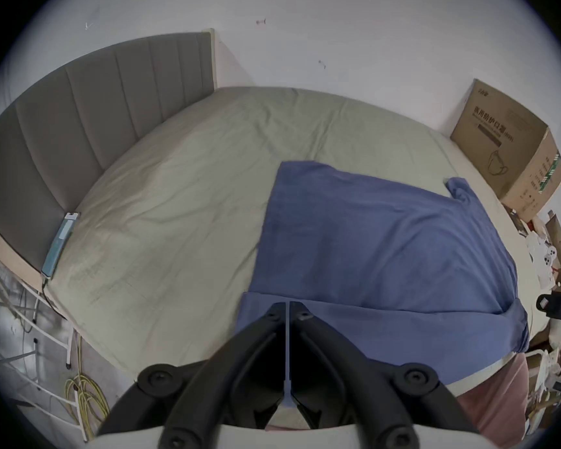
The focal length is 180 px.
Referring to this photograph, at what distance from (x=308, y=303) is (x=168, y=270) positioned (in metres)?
0.178

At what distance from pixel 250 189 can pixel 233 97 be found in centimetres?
63.0

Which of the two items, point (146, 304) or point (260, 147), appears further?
point (260, 147)

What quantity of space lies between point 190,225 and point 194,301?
4.41 inches

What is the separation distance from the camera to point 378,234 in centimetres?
24.8

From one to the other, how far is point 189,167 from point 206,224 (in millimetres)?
165

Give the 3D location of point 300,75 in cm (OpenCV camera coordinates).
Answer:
(9.8, -78.7, 76.2)

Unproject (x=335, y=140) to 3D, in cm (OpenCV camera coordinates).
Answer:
(14.2, -21.9, 43.4)

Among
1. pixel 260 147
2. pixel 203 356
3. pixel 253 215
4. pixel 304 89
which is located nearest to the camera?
pixel 203 356

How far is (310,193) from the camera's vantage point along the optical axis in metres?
0.298

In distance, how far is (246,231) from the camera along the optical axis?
24.9 cm

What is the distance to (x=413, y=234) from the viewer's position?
24.9 cm

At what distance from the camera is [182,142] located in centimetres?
40.7

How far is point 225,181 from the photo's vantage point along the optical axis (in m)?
0.313

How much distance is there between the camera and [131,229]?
239 mm

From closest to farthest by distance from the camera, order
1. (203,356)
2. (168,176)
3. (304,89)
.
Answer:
(203,356) < (168,176) < (304,89)

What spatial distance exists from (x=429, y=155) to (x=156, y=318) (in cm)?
82.9

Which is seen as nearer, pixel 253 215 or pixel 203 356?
pixel 203 356

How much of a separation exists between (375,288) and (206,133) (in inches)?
20.12

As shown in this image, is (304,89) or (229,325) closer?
(229,325)

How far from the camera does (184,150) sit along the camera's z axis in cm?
38.2

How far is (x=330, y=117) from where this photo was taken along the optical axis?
0.548 metres

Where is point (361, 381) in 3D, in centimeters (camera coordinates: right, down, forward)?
(2.5, 5.0, 4.1)
